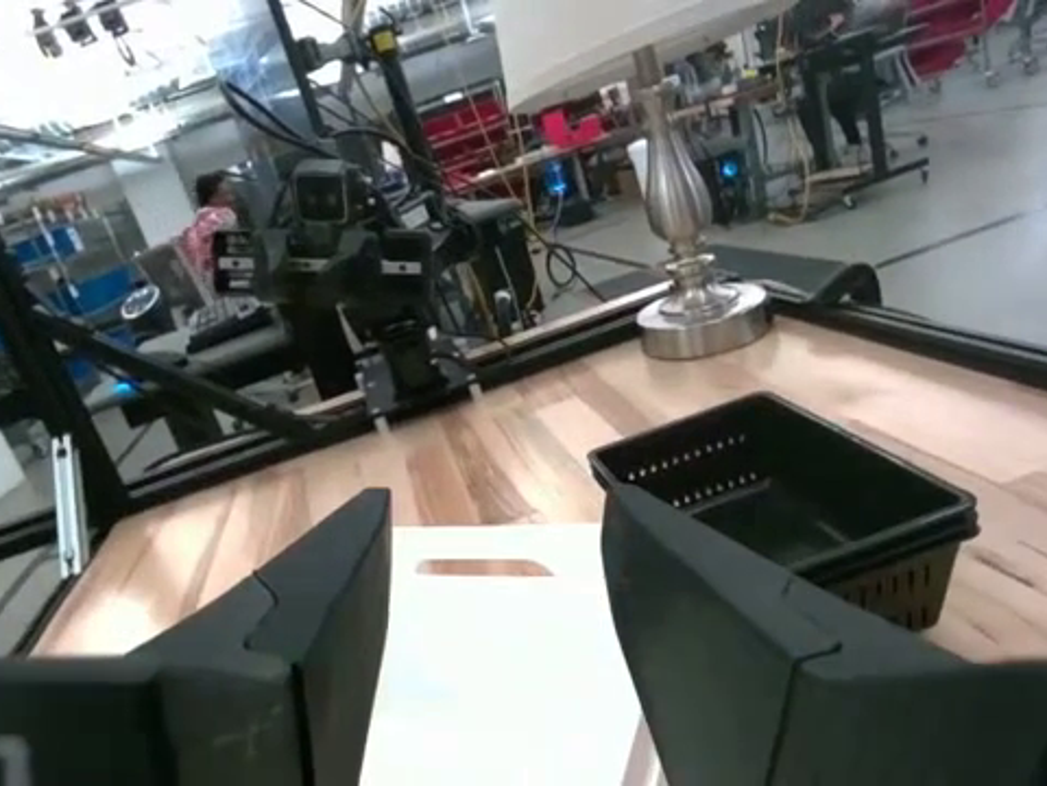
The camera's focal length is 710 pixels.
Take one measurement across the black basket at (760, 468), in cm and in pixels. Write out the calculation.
Actual span ≈ 16.1 cm
Edge pixels: (660, 428), (953, 564)
Span in the image = sqrt((953 - 660)^2 + (564 - 428)^2) = 323 px
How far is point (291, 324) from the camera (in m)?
0.886
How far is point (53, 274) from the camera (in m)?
2.463
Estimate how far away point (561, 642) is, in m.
0.361
